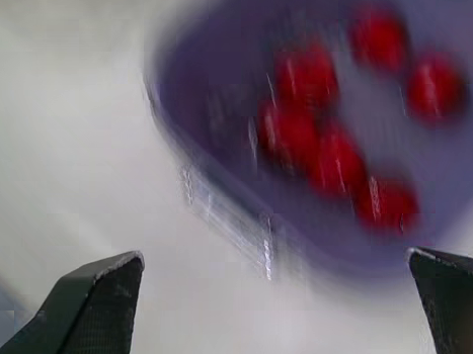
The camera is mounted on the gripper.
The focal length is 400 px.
sensor-to-cherry near (x=379, y=39) distance: 20.5 centimetres
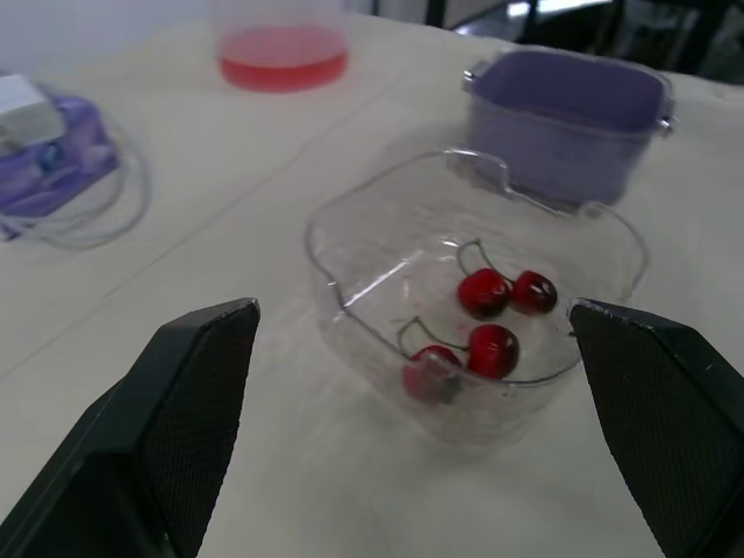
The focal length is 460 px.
sensor-to-red cherry near (x=494, y=345) distance: 25.0 centimetres
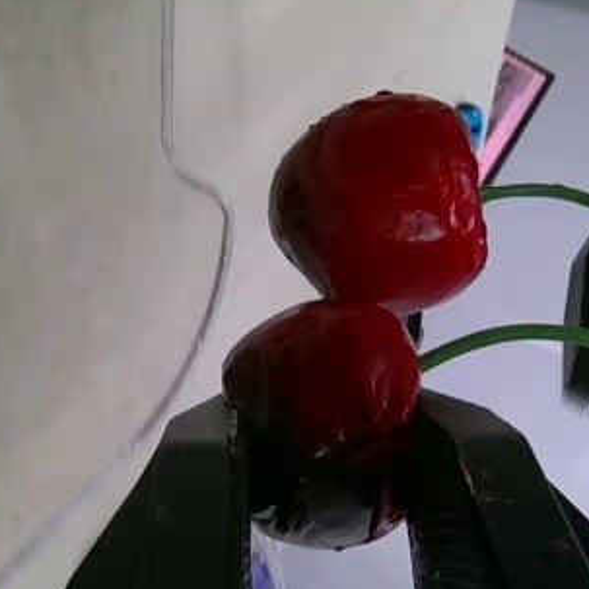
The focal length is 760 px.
sensor-to-red cherry near (x=376, y=193) distance: 9.0 centimetres
